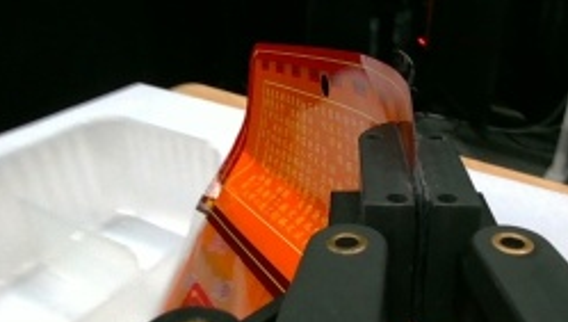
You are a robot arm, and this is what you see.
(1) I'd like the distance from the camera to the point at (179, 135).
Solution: 39.6cm
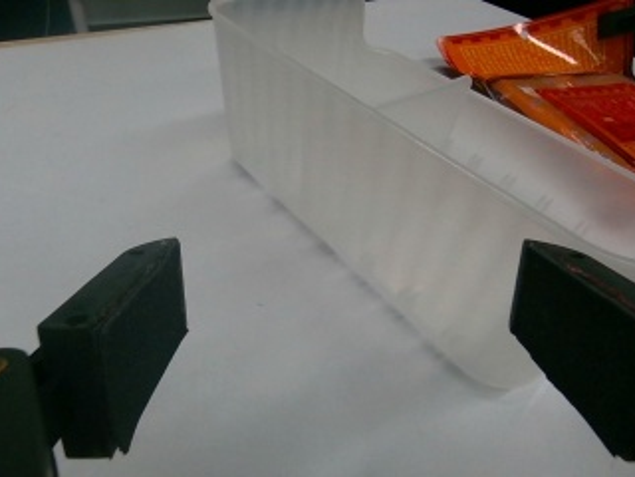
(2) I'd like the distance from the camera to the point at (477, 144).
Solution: 28.4cm
